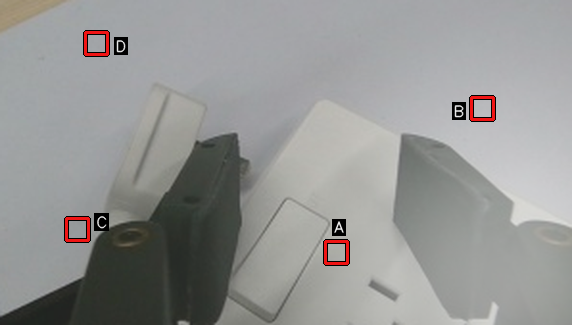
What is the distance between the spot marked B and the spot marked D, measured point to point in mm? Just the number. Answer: 150
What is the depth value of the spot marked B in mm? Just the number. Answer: 152
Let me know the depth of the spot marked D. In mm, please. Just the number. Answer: 166
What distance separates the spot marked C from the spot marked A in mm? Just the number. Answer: 84
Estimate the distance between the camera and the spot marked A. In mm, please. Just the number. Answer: 105
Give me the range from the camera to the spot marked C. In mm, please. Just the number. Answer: 134
